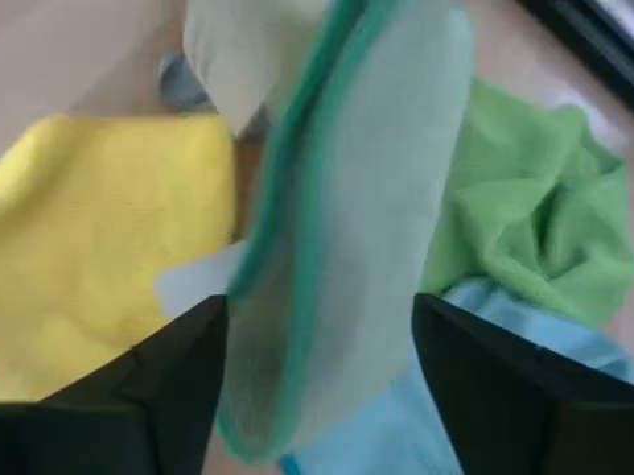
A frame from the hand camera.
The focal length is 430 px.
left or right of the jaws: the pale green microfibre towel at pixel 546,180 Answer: For the pale green microfibre towel at pixel 546,180, it's right.
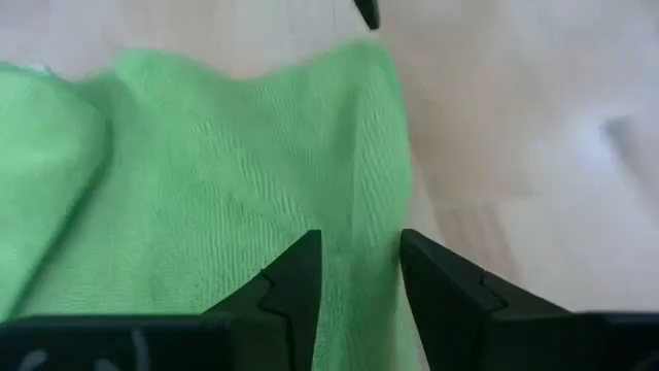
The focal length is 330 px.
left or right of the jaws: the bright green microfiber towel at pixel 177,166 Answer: For the bright green microfiber towel at pixel 177,166, it's left.
